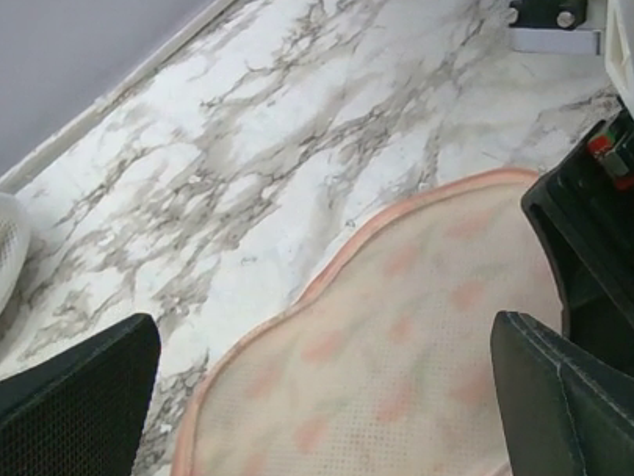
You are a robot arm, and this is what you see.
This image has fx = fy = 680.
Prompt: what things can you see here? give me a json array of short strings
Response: ["marble-patterned surface", "pale mesh item with peach-orange edging", "two dark gripper fingers", "black equipment with a small red part", "white rounded object at the left edge"]

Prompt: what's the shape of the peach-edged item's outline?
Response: wavy and curved, with a dip between bulges

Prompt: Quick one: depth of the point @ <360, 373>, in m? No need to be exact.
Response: Approximately 0.42 meters

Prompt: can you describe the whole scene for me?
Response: a pale, mesh-like item with peach edging and faint pinkish patches lies on a white surface with grey marble veining. two dark gripper fingers poke in from the bottom corners, and some black and white equipment with a bit of red is on the right. part of a white rounded object shows at the left edge.

